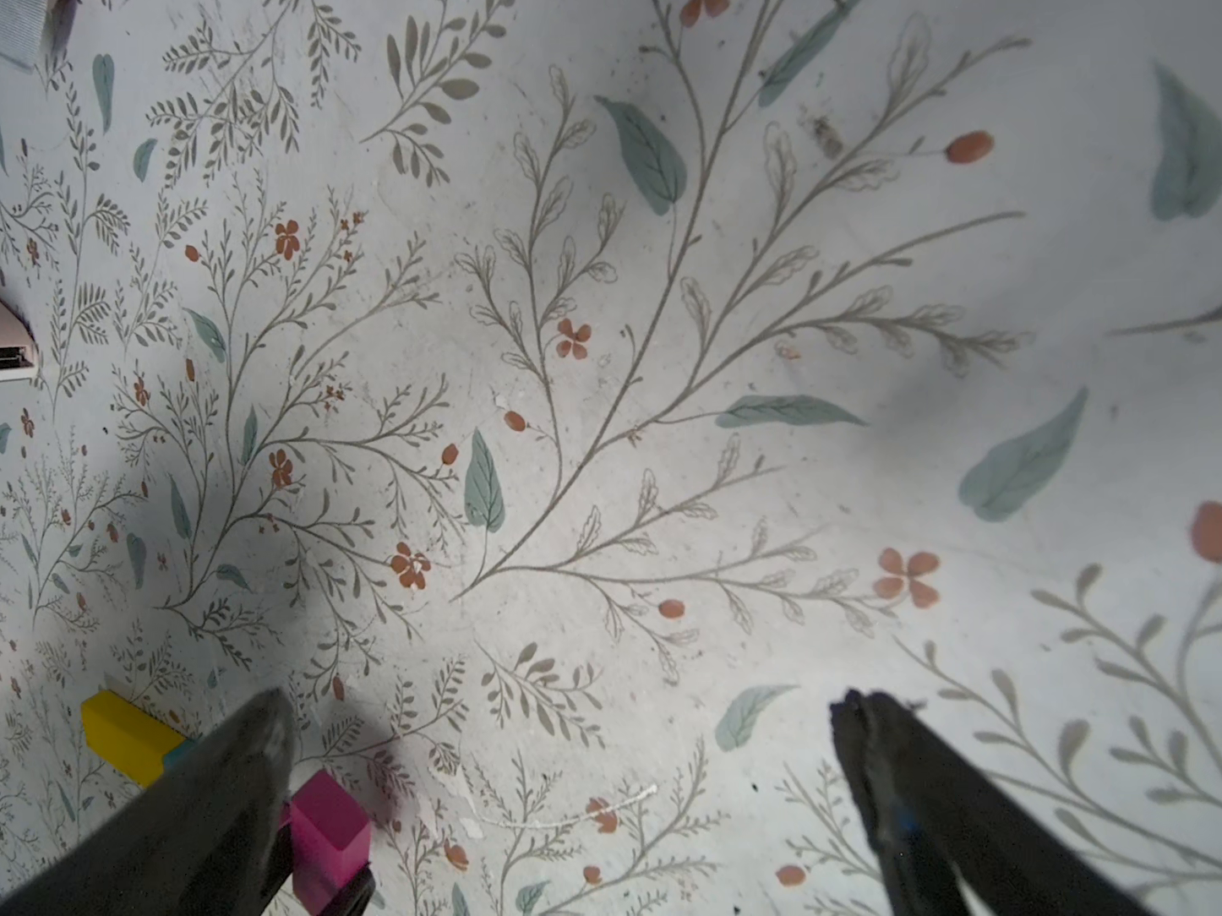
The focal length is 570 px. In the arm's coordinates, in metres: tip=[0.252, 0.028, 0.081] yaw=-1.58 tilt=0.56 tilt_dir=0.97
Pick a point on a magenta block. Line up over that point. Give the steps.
Magenta block: pixel (330, 826)
Going straight down, the gripper lands at: (709, 554)
Offset right in the picture ≈ -0.126 m
Offset up in the picture ≈ -0.113 m
Picture right, in the arm's axes = (cos(yaw), sin(yaw)) = (cos(-1.58), sin(-1.58)) = (-0.009, -1.000)
Picture up, in the arm's axes = (-sin(yaw), cos(yaw)) = (1.000, -0.009)
Move = offset right × picture right + offset up × picture up = -0.126 × (-0.009, -1.000) + (-0.113) × (1.000, -0.009) = (-0.112, 0.127) m
Goal = tip + move = (0.252, 0.028) + (-0.112, 0.127) = (0.140, 0.155) m
Distance to move = √((-0.112)² + 0.127²) = 0.169 m
Lined up already (within 0.02 m)? 0.169 ≥ 0.02, so no
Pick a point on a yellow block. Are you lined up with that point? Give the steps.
Yellow block: pixel (127, 738)
Going straight down, the gripper lands at: (709, 554)
Offset right in the picture ≈ -0.327 m
Offset up in the picture ≈ -0.168 m
Picture right, in the arm's axes = (cos(yaw), sin(yaw)) = (cos(-1.58), sin(-1.58)) = (-0.009, -1.000)
Picture up, in the arm's axes = (-sin(yaw), cos(yaw)) = (1.000, -0.009)
Move = offset right × picture right + offset up × picture up = -0.327 × (-0.009, -1.000) + (-0.168) × (1.000, -0.009) = (-0.165, 0.329) m
Goal = tip + move = (0.252, 0.028) + (-0.165, 0.329) = (0.087, 0.357) m
Distance to move = √((-0.165)² + 0.329²) = 0.368 m
Lined up (within 0.02 m)? 0.368 ≥ 0.02, so no
